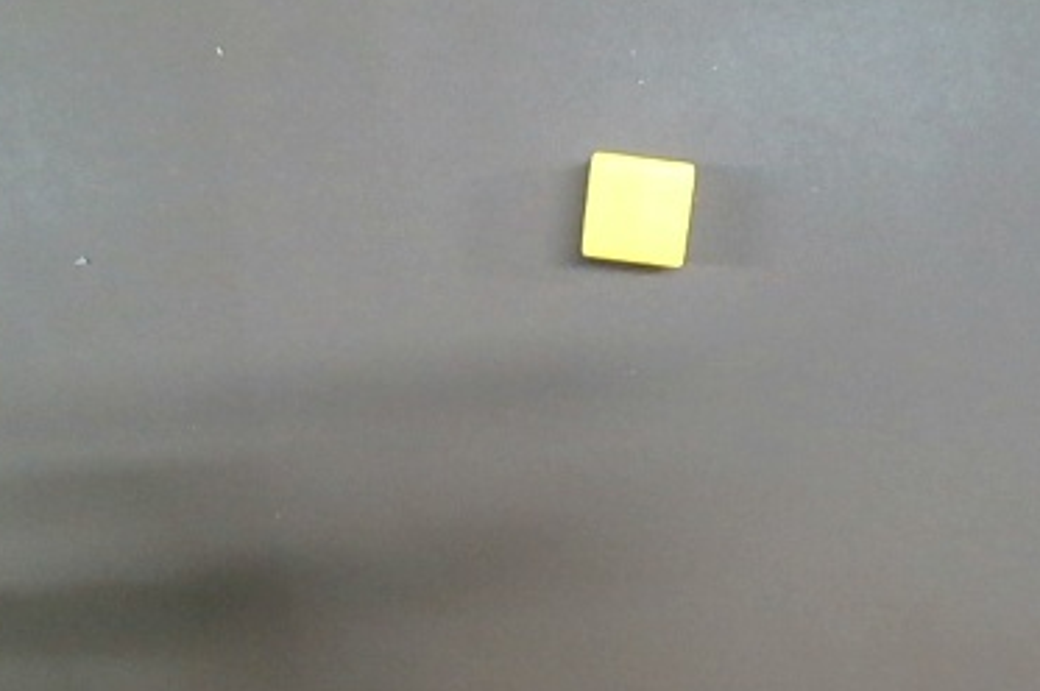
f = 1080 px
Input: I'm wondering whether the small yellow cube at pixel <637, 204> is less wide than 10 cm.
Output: yes
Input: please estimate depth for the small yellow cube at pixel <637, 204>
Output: 53.3 cm
